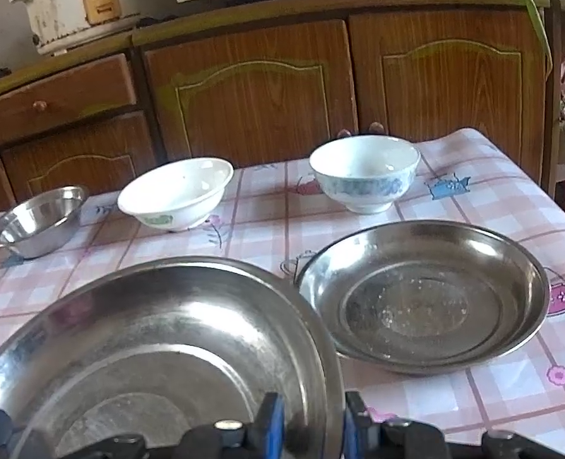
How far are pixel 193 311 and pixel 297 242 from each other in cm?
32.7

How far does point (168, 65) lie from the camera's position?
0.830 metres

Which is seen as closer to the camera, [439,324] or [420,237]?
[439,324]

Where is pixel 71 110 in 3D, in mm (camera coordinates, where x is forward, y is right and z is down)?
(853, -418, -247)

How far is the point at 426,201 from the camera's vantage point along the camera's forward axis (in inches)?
21.80

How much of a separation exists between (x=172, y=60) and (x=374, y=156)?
45.5 cm

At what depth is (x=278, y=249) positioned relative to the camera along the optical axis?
519 mm

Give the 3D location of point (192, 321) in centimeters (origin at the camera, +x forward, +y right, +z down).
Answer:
(20.6, -4.1, 4.0)

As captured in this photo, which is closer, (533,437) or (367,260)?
(533,437)

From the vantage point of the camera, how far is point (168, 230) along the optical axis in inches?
23.19

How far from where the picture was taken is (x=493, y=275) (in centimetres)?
39.5

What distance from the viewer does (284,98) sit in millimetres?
847

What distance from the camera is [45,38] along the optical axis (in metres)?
0.951

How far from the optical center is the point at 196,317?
0.206m

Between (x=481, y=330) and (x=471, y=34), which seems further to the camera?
(x=471, y=34)

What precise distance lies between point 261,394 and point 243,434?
2.93 inches

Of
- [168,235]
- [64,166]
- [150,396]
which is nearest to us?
[150,396]

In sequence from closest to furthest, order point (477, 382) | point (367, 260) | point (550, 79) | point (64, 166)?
point (477, 382) < point (367, 260) < point (550, 79) < point (64, 166)

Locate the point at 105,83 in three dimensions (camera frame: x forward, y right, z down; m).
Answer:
(0.828, -0.336, -0.285)

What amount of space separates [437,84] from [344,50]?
181 mm

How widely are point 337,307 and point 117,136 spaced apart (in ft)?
2.247

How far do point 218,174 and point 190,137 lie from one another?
299 mm

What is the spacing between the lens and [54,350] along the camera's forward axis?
212 mm
